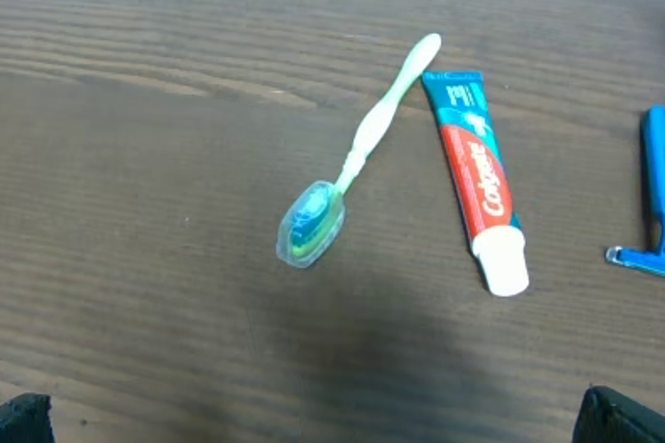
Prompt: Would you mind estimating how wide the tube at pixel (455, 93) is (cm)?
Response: 2 cm

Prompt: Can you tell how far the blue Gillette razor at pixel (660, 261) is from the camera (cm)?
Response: 23 cm

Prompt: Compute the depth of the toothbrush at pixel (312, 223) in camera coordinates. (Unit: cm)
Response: 23 cm

